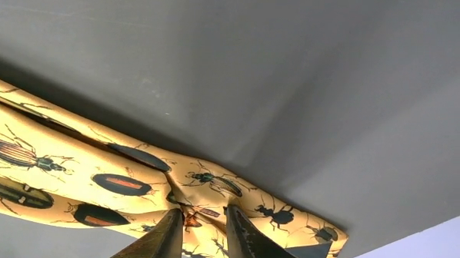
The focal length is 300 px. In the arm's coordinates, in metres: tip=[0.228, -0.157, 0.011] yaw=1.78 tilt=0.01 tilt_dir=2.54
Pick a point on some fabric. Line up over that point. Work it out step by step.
Fabric: at (45, 165)
Where the gripper would land: (206, 212)
Gap right in the picture ≈ -0.063 m
Gap up in the picture ≈ 0.038 m
Picture right, in the arm's axes = (cos(yaw), sin(yaw)) = (cos(1.78), sin(1.78)) = (-0.208, 0.978)
Picture up, in the arm's axes = (-sin(yaw), cos(yaw)) = (-0.978, -0.208)
Move = gap right · picture right + gap up · picture up = -0.063 · (-0.208, 0.978) + 0.038 · (-0.978, -0.208) = (-0.024, -0.070) m
New position = tip + move = (0.228, -0.157) + (-0.024, -0.070) = (0.204, -0.227) m
Length of the move = √((-0.024)² + (-0.070)²) = 0.074 m
Lined up before the move (within 0.02 m)? 0.074 ≥ 0.02, so no
